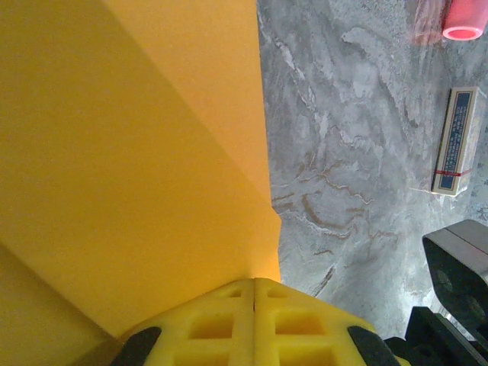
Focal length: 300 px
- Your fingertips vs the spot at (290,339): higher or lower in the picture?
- higher
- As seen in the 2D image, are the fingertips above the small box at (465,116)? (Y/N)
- N
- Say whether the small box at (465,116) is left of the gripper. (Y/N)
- N
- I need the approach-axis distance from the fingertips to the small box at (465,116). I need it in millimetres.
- 172 millimetres
